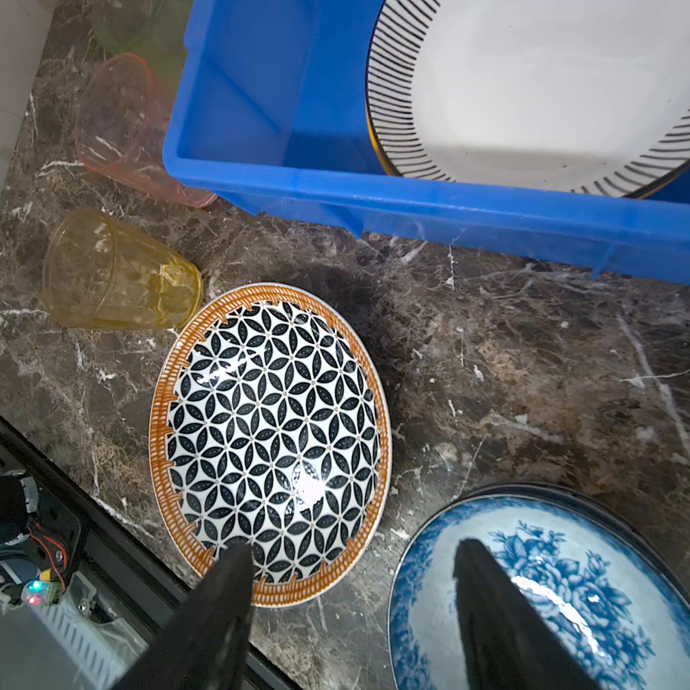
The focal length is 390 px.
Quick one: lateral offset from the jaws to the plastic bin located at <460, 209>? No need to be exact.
46 mm right

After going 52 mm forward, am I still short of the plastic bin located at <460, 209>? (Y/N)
Y

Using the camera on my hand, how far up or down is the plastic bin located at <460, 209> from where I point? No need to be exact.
61 mm up

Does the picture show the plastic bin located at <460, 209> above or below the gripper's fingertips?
above

